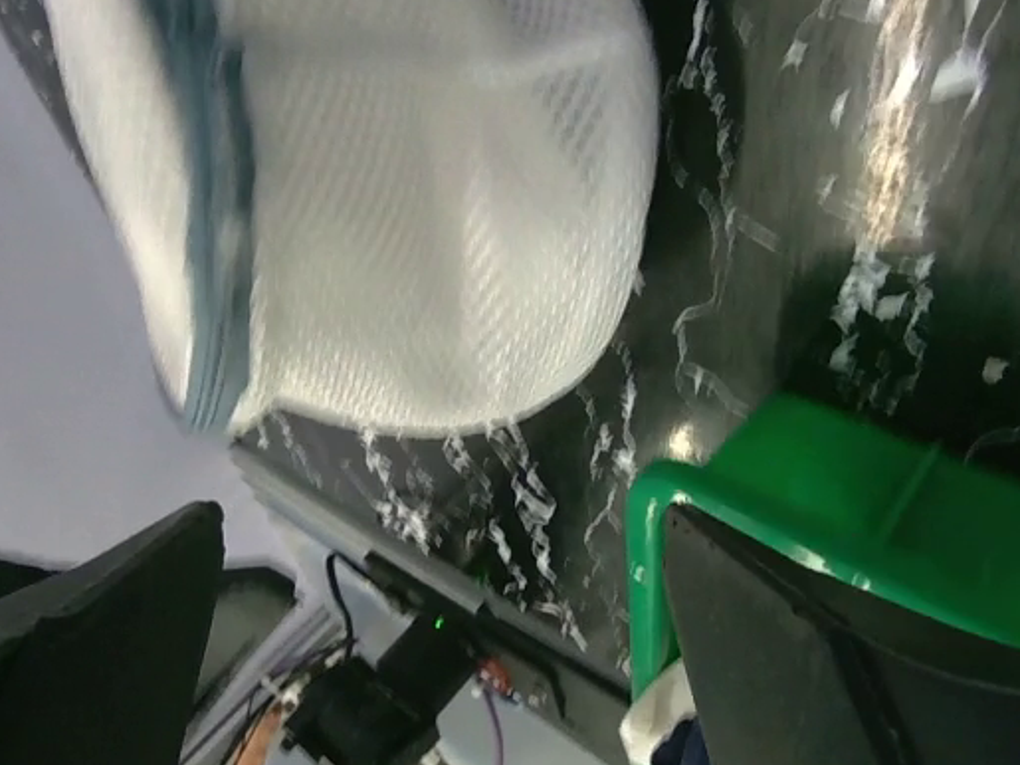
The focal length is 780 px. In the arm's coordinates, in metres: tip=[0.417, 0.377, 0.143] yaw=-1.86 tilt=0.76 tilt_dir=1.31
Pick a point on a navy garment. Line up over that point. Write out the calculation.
Navy garment: at (680, 762)
Spot straight below the gripper: (767, 219)
Offset right in the picture: about 0.061 m, ignoring height (the point only appears left of the landing spot because of the viewpoint)
Offset up in the picture: about -0.147 m
Picture right, in the arm's axes = (cos(yaw), sin(yaw)) = (cos(-1.86), sin(-1.86)) = (-0.285, -0.958)
Picture up, in the arm's axes = (-sin(yaw), cos(yaw)) = (0.958, -0.285)
Move = offset right * picture right + offset up * picture up = 0.061 * (-0.285, -0.958) + (-0.147) * (0.958, -0.285) = (-0.158, -0.017) m
Target = tip + move = (0.417, 0.377) + (-0.158, -0.017) = (0.259, 0.360) m
Distance to move = sqrt((-0.158)^2 + (-0.017)^2) = 0.159 m
Lined up to begin with (within 0.02 m)? 0.159 >= 0.02, so no
